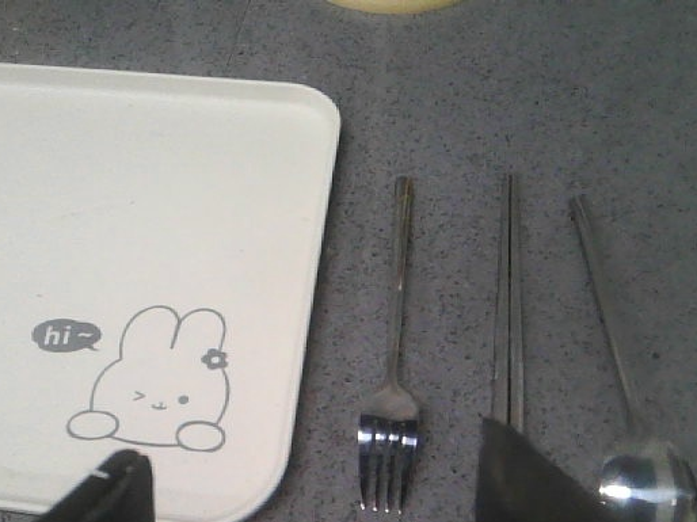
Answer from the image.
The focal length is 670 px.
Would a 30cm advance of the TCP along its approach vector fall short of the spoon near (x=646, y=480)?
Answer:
no
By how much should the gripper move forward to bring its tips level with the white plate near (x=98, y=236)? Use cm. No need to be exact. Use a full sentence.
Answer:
The white plate near (x=98, y=236) lies ahead of the gripper tips, along the gripper axis, by 24cm.
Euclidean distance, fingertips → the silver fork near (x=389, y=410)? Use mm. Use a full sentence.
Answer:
The Euclidean distance from the gripper fingertips to the silver fork near (x=389, y=410) is 171mm.
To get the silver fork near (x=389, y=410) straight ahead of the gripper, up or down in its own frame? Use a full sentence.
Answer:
In the gripper's frame, the vertical direction toward the silver fork near (x=389, y=410) is down.
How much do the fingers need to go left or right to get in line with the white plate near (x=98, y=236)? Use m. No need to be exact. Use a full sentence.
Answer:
The horizontal offset in the image from the tool tip to the white plate near (x=98, y=236) is 0.11m to the left.
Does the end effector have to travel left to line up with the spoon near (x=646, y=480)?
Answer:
no
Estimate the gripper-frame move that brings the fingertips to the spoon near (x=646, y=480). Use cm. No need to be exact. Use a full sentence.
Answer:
Using the gripper's own axes, the move from the fingertips to the spoon near (x=646, y=480) is 13cm to the right, 9cm down and 13cm forward.
